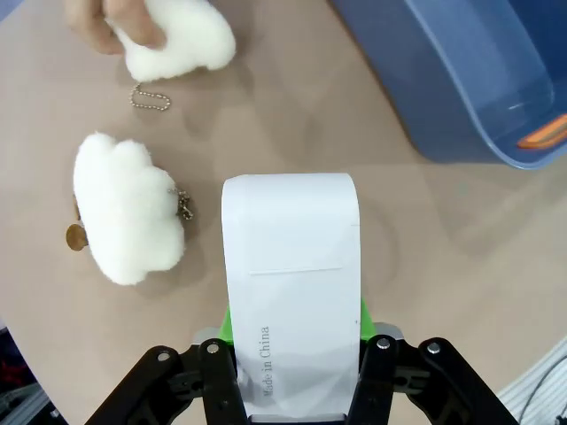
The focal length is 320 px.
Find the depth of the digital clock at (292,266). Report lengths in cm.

approximately 10.2 cm

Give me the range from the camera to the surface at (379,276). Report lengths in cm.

approximately 23.2 cm

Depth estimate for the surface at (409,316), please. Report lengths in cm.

approximately 23.5 cm

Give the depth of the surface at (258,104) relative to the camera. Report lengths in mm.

approximately 220 mm

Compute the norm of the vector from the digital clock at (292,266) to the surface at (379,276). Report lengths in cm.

approximately 15.0 cm

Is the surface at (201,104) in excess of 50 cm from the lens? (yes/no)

no

